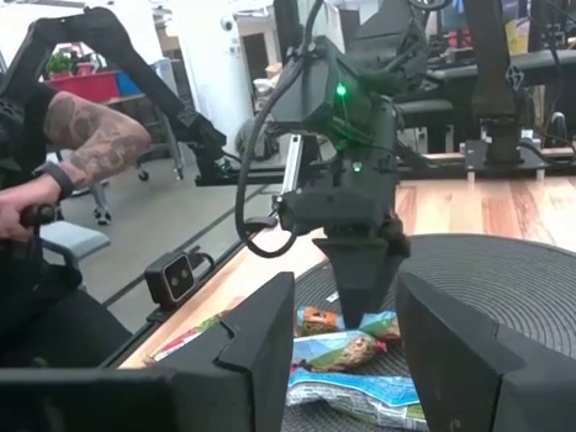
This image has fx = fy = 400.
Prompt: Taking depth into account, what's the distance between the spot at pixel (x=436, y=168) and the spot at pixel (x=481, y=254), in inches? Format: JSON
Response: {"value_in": 12.2}

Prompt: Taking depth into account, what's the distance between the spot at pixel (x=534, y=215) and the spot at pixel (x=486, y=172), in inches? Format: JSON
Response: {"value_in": 6.8}

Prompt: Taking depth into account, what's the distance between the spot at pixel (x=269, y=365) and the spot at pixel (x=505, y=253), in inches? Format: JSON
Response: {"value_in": 17.6}

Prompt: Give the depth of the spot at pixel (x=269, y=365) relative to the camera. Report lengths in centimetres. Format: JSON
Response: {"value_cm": 7.2}

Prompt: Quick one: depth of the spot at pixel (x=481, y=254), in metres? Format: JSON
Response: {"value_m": 0.451}

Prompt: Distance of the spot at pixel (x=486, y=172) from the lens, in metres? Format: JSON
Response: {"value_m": 0.683}

